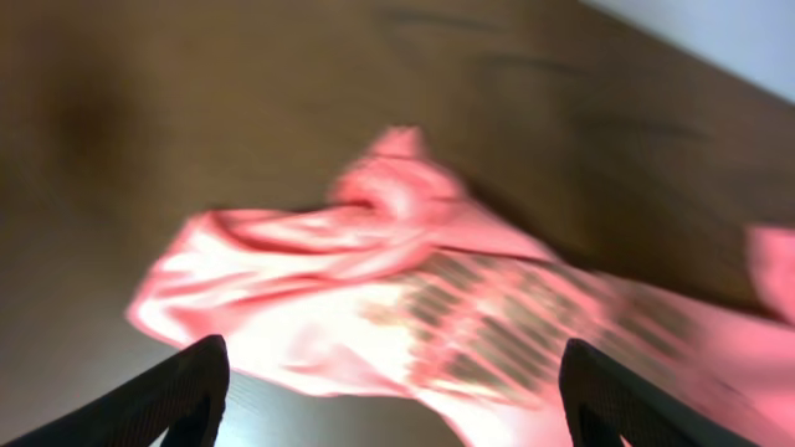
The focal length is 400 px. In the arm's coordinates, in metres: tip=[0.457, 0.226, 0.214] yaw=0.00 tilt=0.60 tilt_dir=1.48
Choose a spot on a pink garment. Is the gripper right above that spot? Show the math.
Pink garment: pixel (385, 296)
Spot straight below the gripper: (378, 315)
Error right in the image ~ 0.005 m
Error up in the image ~ 0.014 m
Image right, in the arm's axes = (cos(yaw), sin(yaw)) = (cos(0.00), sin(0.00)) = (1.000, 0.000)
Image up, in the arm's axes = (-sin(yaw), cos(yaw)) = (0.000, 1.000)
Move = error right * image right + error up * image up = 0.005 * (1.000, 0.000) + 0.014 * (0.000, 1.000) = (0.005, 0.014) m
Target = tip + move = (0.457, 0.226) + (0.005, 0.014) = (0.462, 0.240) m
Length of the move = sqrt(0.005**2 + 0.014**2) = 0.015 m
Lined up (within 0.02 m)? 0.015 < 0.02, so yes
